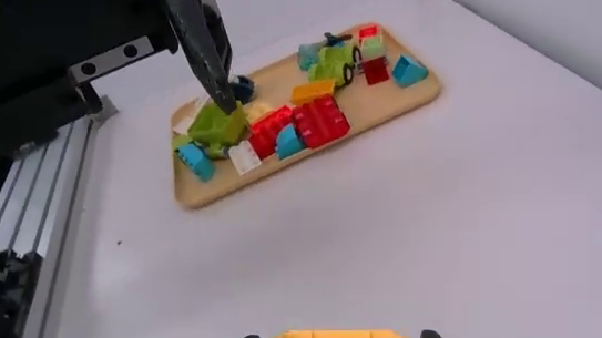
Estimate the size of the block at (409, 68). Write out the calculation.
Actual size ≈ 3.9 cm
Endpoints: (396, 82), (417, 61)
Size in the image = √((417 − 396)² + (82 − 61)²) = 30 px
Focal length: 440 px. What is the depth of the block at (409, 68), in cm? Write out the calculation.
Depth = focal length × actual size / size in the image = 440 × 3.9 / 30 = 57.2 cm
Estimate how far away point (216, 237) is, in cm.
50.7
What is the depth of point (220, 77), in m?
0.139
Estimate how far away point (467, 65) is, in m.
0.591
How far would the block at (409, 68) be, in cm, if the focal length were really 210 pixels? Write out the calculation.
Depth = focal length × actual size / size in the image = 210 × 3.9 / 30 = 27.3 cm
